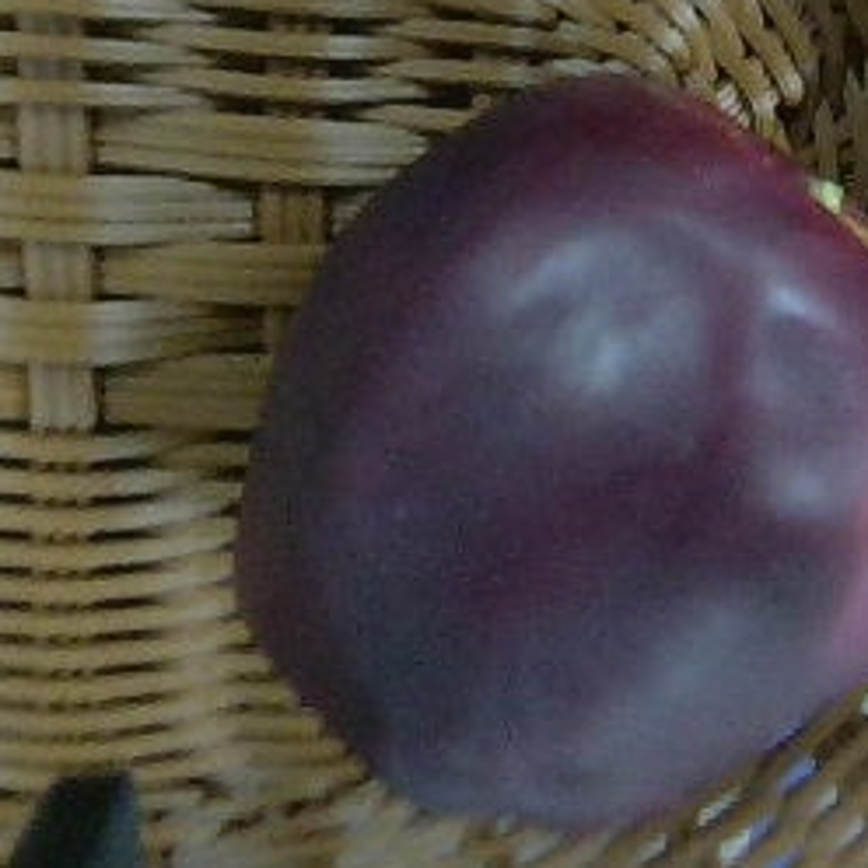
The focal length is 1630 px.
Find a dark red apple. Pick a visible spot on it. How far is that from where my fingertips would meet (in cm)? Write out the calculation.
Where the fingertips would meet: pixel (623, 803), depth ≈ 16.0 cm
Dark red apple: pixel (624, 435), depth ≈ 18.0 cm
Forward = object depth − fingertip depth = 18.0 − 16.0 = 2.0 cm
Right of the fingertips ≈ 0.2 cm
Down from the fingertips ≈ -3.4 cm
Total distance = √(forward² + right² + down²) = √(2.0² + 0.2² + (-3.4)²) = 3.9 cm
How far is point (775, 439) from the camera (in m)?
0.181
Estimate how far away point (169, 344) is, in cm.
21.9
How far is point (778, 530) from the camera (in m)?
0.184
